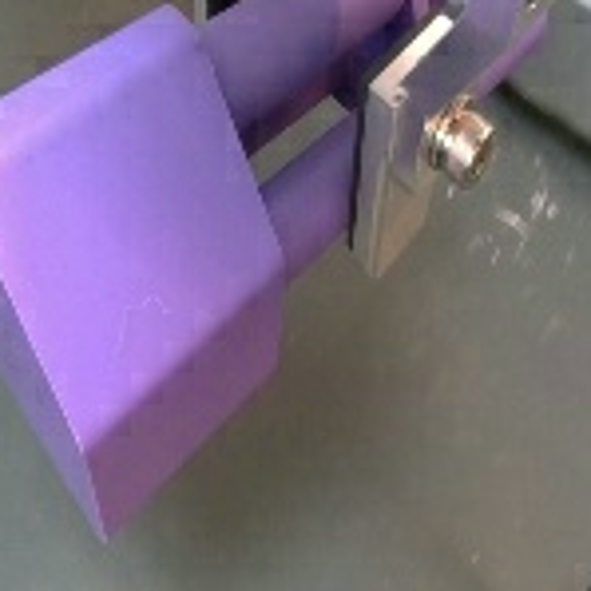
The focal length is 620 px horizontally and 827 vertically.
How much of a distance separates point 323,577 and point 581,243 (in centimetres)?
13.9

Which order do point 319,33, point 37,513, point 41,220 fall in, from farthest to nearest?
point 37,513 → point 319,33 → point 41,220

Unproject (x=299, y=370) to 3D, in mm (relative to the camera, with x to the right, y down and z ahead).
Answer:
(1, 19, 212)

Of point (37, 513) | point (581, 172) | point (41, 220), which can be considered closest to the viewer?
point (41, 220)

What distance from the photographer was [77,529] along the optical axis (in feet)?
0.61

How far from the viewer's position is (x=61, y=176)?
0.09 m

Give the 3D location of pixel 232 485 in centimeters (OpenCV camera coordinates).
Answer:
(-2.0, 4.4, 19.3)

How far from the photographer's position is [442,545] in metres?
0.19

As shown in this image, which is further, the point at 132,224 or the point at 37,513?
the point at 37,513

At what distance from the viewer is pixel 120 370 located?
89 mm

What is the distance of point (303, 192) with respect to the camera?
124mm

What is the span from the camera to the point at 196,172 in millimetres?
97

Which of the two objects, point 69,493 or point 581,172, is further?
point 581,172

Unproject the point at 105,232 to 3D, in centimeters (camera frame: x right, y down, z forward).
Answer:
(-2.8, -0.7, 8.9)

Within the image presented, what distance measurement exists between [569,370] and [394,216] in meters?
0.12

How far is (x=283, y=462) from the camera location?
197 millimetres

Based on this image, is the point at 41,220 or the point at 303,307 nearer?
the point at 41,220

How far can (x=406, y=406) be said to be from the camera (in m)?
0.21

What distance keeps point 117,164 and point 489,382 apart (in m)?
0.16

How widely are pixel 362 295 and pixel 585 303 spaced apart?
0.264 feet

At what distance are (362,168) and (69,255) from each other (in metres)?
0.06

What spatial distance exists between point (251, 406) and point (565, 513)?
10.0 centimetres

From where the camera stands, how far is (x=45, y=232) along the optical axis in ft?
0.28
